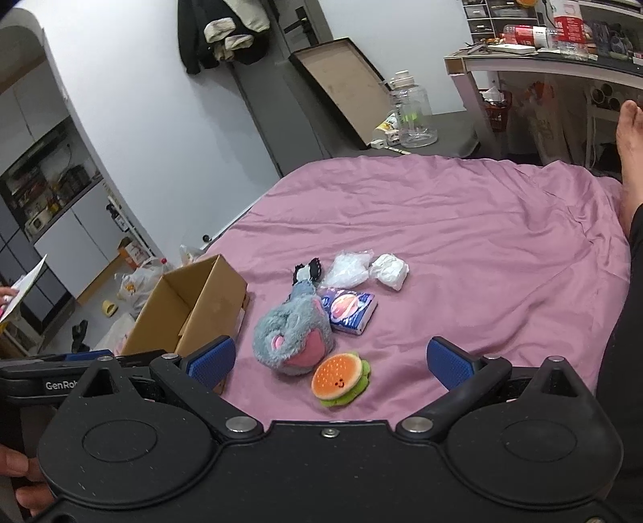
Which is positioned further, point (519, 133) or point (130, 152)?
point (130, 152)

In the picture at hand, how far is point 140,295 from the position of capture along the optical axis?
4.493ft

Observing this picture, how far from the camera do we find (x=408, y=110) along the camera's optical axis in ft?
2.448

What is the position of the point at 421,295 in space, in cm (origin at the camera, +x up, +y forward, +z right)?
(-3.6, 36.2, 11.3)

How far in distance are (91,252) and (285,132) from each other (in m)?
1.939

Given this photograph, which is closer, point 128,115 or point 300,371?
point 300,371

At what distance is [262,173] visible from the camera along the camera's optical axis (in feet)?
5.969

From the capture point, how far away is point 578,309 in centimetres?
25.7

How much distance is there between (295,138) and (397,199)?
48.91 inches

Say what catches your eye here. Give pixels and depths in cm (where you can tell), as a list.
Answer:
- tissue pack (349,311): 36.1 cm
- white wad (388,271): 37.4 cm
- burger plush (342,378): 28.8 cm
- grey-blue plush (293,336): 30.7 cm
- clear plastic bag (347,267)

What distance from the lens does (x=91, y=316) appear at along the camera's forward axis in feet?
5.718

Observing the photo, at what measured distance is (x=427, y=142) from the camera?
78.0 centimetres

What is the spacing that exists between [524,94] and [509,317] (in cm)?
79.3

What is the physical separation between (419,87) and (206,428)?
0.881 metres

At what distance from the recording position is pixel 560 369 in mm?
68

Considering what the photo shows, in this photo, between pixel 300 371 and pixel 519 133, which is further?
pixel 519 133

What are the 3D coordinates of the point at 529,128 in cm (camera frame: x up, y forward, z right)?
(42.6, 71.1, 61.3)

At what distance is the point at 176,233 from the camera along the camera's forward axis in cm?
148.0
